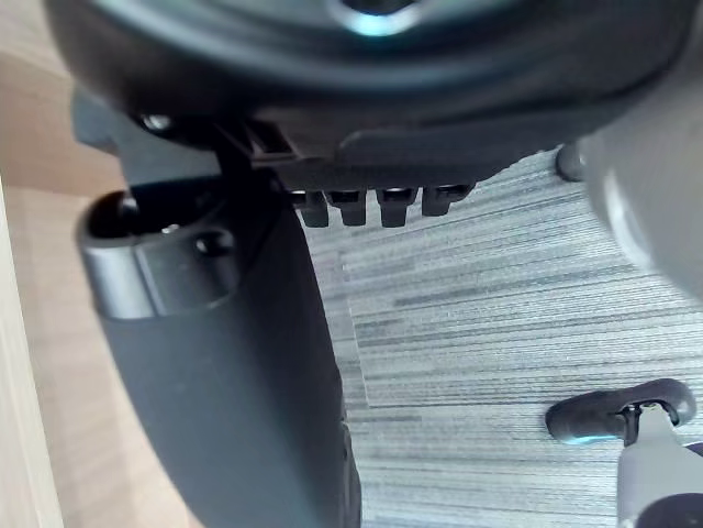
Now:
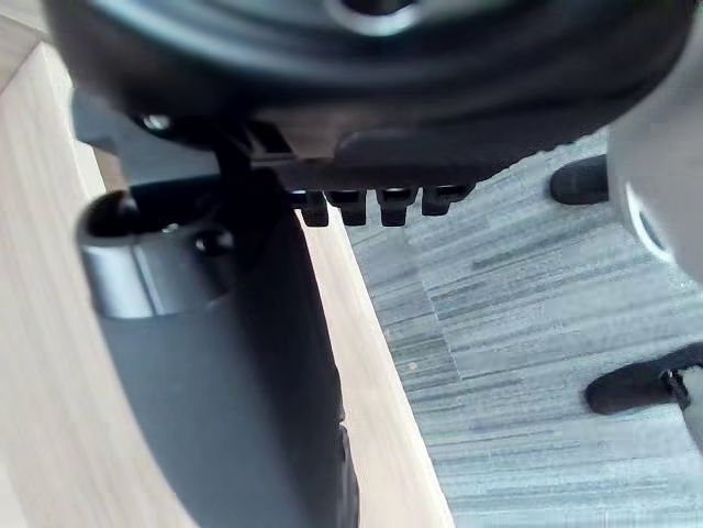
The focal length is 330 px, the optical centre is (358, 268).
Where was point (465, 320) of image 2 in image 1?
[381, 351]
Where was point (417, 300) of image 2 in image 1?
[342, 325]
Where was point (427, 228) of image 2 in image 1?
[362, 258]
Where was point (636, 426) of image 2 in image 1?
[514, 479]
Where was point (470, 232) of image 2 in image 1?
[398, 270]
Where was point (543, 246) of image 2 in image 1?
[458, 296]
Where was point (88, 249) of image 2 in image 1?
on the gripper
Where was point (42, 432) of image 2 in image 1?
out of view
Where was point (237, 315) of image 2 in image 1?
on the gripper
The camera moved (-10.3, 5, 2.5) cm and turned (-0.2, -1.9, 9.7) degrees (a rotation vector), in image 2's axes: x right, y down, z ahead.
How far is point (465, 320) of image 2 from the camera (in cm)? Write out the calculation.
Match in image 1: (381, 351)
Lens distortion: small
Without the rotation = (381, 351) rotated by (0.2, 1.9, -9.7) degrees = (406, 344)
Shift in x = 406 - 465 = -59 px
Pixels from centre = 406 - 358 = 48 px
Depth = (focal length * move right - pixels from centre * move ahead) / shift = (330 * (-10.3) - 48 * 2.5) / (-59) = (-3399 - 120) / (-59) = -3519 / (-59) = 59.6 cm
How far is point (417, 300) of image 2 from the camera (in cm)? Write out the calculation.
Match in image 1: (342, 325)
Lens distortion: small
Without the rotation = (342, 325) rotated by (0.2, 1.9, -9.7) degrees = (363, 325)
Shift in x = 363 - 417 = -54 px
Pixels from centre = 363 - 358 = 5 px
Depth = (focal length * move right - pixels from centre * move ahead) / shift = (330 * (-10.3) - 5 * 2.5) / (-54) = (-3399 - 12.5) / (-54) = -3411.5 / (-54) = 63.2 cm
